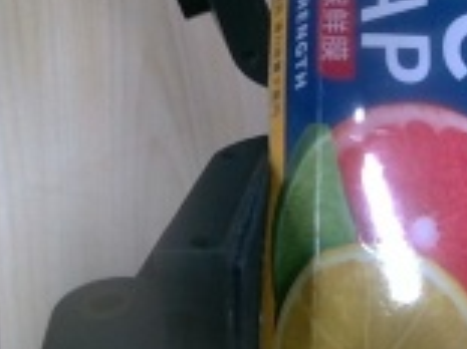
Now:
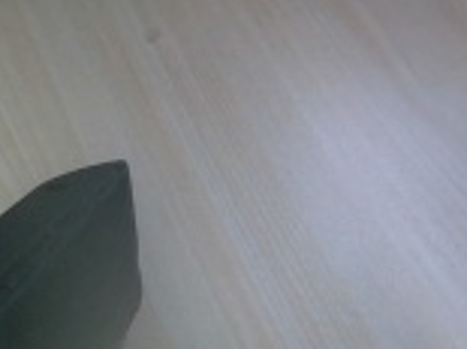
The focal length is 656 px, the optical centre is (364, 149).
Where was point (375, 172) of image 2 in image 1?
out of view
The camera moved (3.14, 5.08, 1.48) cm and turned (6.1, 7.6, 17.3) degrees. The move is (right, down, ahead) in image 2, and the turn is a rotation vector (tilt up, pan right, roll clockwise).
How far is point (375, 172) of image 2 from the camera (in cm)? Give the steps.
Match in image 1: out of view, so can't triangulate
Depth by eye ≈ 23.5 cm
